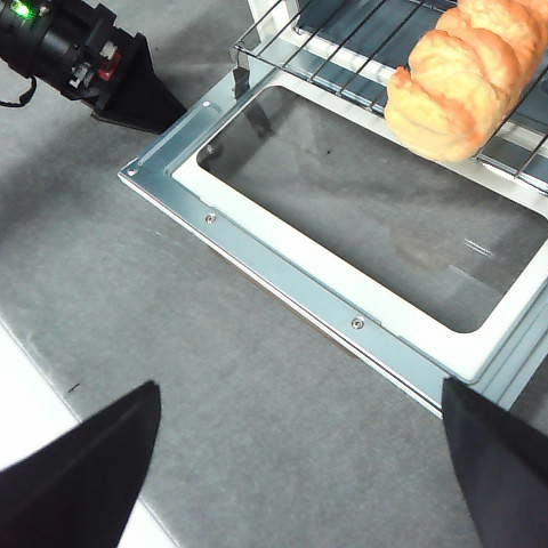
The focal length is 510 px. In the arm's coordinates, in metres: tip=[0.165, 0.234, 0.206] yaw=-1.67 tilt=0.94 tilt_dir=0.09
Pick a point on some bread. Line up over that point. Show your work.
Bread: pixel (472, 65)
Spot straight below the gripper: (384, 500)
Offset right in the image: about 0.068 m
Offset up in the image: about 0.174 m
Image right, in the arm's axes = (cos(yaw), sin(yaw)) = (cos(-1.67), sin(-1.67)) = (-0.099, -0.995)
Image up, in the arm's axes = (-sin(yaw), cos(yaw)) = (0.995, -0.099)
Move = offset right * image right + offset up * image up = 0.068 * (-0.099, -0.995) + 0.174 * (0.995, -0.099) = (0.166, -0.085) m
New position = tip + move = (0.165, 0.234) + (0.166, -0.085) = (0.331, 0.149) m
Distance to move = sqrt(0.166^2 + (-0.085)^2) = 0.186 m
Already lined up (within 0.02 m)? 0.186 >= 0.02, so no
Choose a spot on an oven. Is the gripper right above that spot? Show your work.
Oven: pixel (442, 271)
Spot straight below the gripper: (384, 500)
Offset right in the image: about 0.048 m
Offset up in the image: about 0.132 m
Image right, in the arm's axes = (cos(yaw), sin(yaw)) = (cos(-1.67), sin(-1.67)) = (-0.099, -0.995)
Image up, in the arm's axes = (-sin(yaw), cos(yaw)) = (0.995, -0.099)
Move = offset right * image right + offset up * image up = 0.048 * (-0.099, -0.995) + 0.132 * (0.995, -0.099) = (0.127, -0.061) m
New position = tip + move = (0.165, 0.234) + (0.127, -0.061) = (0.292, 0.173) m
Distance to move = sqrt(0.127^2 + (-0.061)^2) = 0.141 m
Lined up (within 0.02 m)? 0.141 >= 0.02, so no
